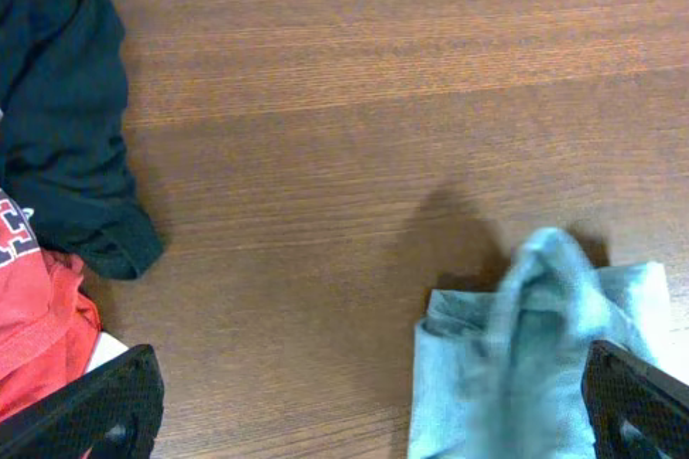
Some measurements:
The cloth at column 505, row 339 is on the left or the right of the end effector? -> right
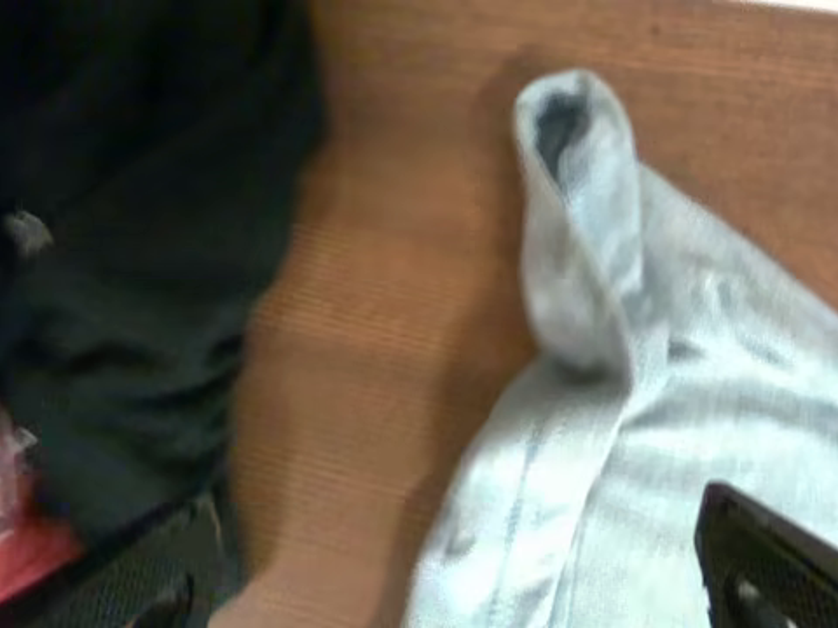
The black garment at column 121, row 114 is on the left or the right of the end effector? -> left
